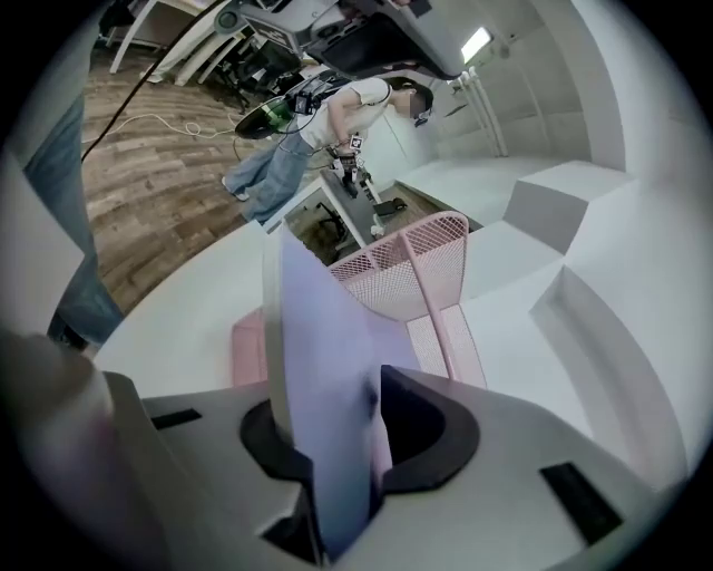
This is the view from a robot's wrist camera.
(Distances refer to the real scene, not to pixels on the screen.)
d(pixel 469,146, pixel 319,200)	345 centimeters
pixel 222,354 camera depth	18 centimeters
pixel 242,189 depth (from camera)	110 centimeters
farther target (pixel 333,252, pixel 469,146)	pixel 469,146
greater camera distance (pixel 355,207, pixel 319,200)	pixel 319,200
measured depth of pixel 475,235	71 centimeters
